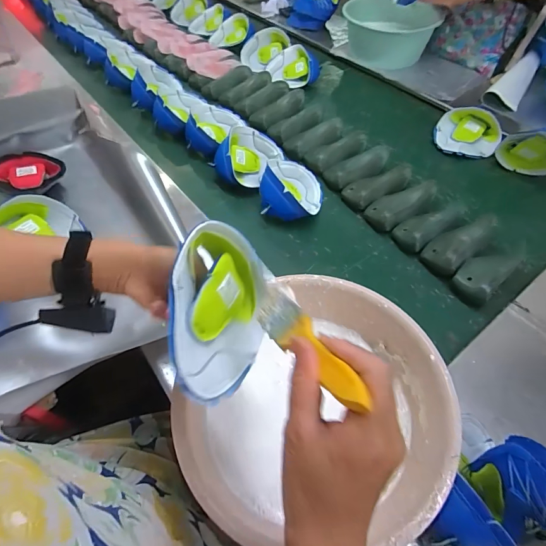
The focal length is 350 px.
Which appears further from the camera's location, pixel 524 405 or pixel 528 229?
pixel 528 229

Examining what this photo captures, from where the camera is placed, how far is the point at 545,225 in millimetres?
755

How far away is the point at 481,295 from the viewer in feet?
2.066

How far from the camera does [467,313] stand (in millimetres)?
641

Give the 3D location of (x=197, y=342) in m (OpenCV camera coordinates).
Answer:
(-0.072, 0.066, 0.336)

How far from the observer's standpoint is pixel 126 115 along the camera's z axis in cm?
105.5

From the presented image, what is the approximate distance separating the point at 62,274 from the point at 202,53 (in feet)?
3.533

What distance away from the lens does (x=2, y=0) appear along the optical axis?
1503 millimetres

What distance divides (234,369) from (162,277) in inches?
4.92

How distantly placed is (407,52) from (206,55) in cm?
66.1

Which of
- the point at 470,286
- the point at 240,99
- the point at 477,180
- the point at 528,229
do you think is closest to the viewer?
the point at 470,286

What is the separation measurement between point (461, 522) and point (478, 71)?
4.276 feet

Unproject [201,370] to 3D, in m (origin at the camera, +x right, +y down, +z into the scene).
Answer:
(-0.067, 0.091, 0.329)

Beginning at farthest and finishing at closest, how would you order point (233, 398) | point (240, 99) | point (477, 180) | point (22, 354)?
point (240, 99), point (477, 180), point (22, 354), point (233, 398)

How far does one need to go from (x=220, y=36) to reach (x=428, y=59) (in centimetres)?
75.3

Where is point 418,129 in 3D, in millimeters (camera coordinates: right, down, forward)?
(421, -415, 1024)

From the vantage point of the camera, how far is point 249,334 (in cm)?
39.4

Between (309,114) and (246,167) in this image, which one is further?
(309,114)

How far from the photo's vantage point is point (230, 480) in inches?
15.93

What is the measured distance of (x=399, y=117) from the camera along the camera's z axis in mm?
1062

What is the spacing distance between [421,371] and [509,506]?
0.500 ft

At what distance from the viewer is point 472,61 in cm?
117.1

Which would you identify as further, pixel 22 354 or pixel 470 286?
pixel 470 286
